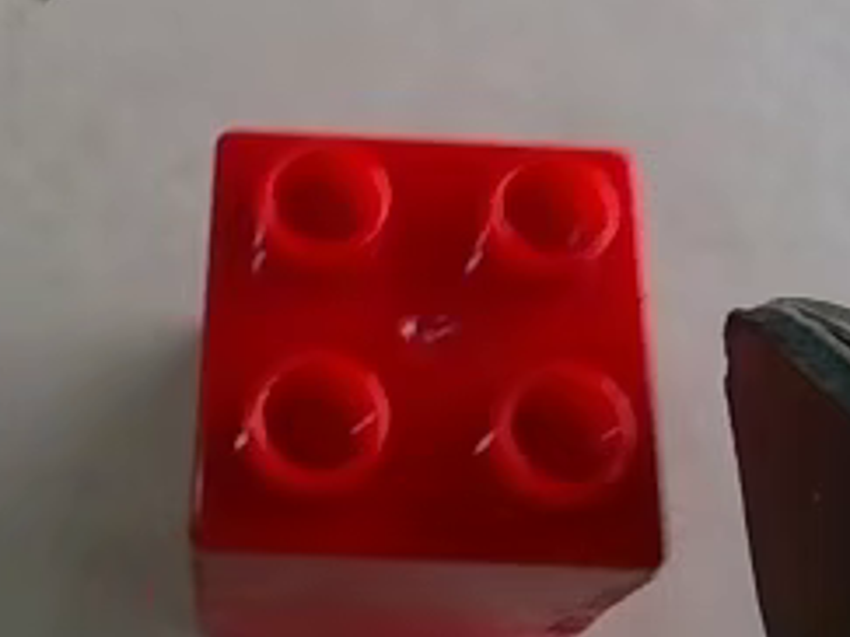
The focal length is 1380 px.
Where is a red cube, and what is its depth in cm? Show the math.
Location: (428, 383)
Endpoints: (200, 384), (654, 408)
Span in the image = √((654 − 200)² + (408 − 384)²) = 455 px
Real span ≈ 3.1 cm
Distance = focal length × real span ÷ span in the image = 1380 × 3.1 ÷ 455 = 9.4 cm
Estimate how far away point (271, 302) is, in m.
0.096
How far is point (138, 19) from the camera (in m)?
0.141
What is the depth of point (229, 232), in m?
0.098
